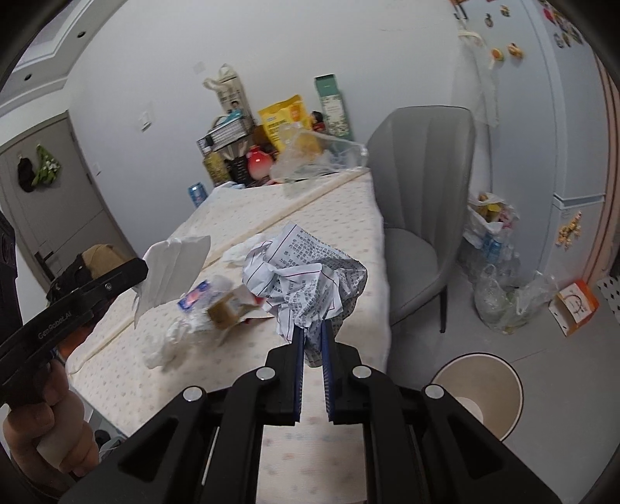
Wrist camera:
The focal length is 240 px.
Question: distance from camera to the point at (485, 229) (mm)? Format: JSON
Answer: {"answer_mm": 824}

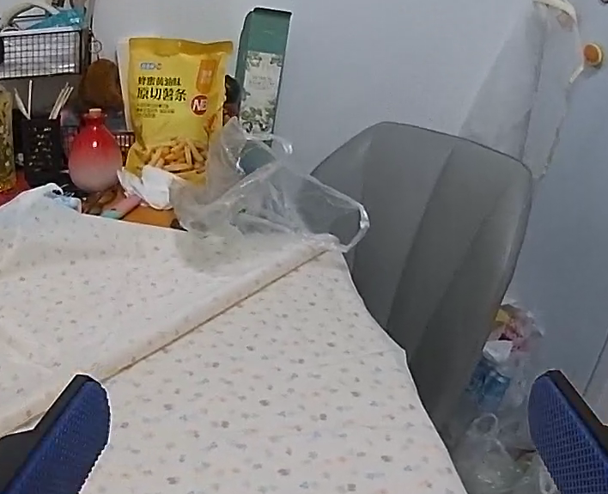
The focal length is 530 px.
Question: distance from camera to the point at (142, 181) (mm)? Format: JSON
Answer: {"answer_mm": 933}

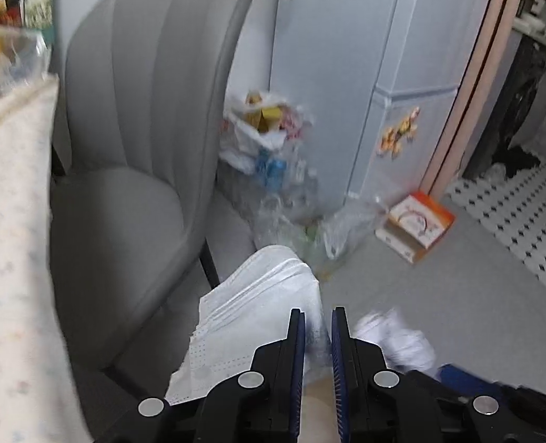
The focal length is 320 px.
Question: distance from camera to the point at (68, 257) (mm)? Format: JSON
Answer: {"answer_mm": 533}

